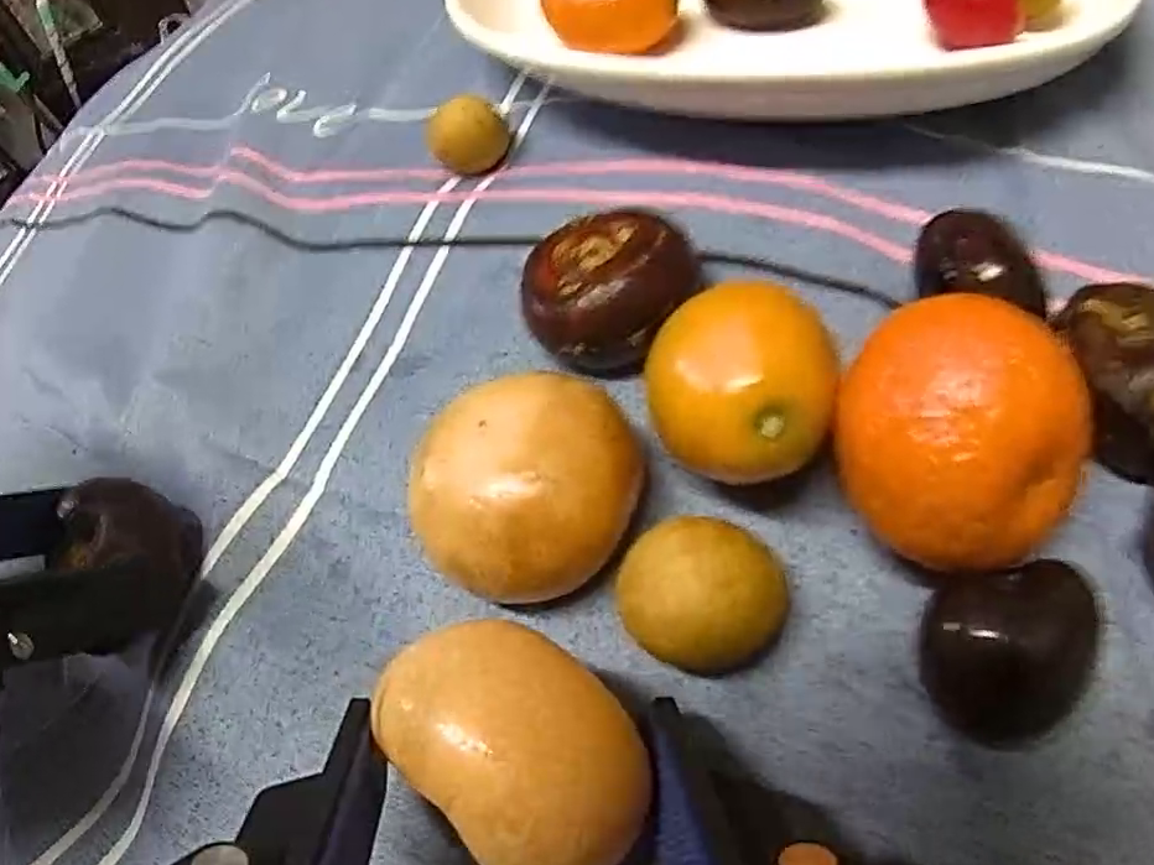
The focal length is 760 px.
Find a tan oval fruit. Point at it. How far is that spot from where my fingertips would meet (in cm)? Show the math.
Where the fingertips would meet: pixel (524, 736), depth ~ 12.9 cm
Tan oval fruit: pixel (516, 760), depth ~ 9.5 cm
Ahead = object depth - fingertip depth = 9.5 - 12.9 = -3.4 cm
Right of the fingertips ~ -0.1 cm
Down from the fingertips ~ -0.6 cm
Straight-line distance = sqrt(ahead**2 + right**2 + down**2) = sqrt((-3.4)**2 + (-0.1)**2 + (-0.6)**2) = 3.5 cm
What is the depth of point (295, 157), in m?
0.266
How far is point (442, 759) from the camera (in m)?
0.098
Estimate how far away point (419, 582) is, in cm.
16.2
